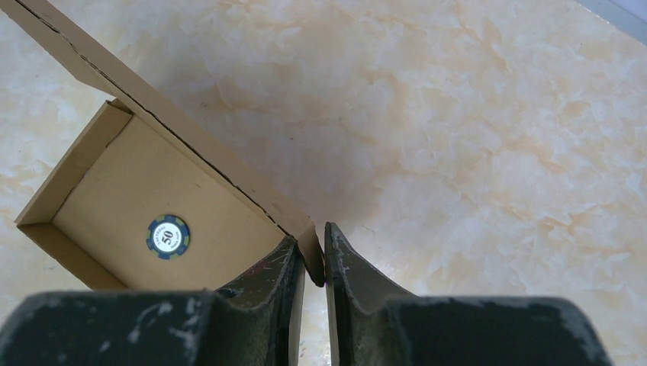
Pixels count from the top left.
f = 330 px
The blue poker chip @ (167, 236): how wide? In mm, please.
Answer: 39 millimetres
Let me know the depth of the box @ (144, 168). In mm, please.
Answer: 294 millimetres
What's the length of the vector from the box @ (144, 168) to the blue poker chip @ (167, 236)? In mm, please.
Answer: 65 millimetres
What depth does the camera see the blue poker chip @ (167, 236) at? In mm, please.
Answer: 294 millimetres
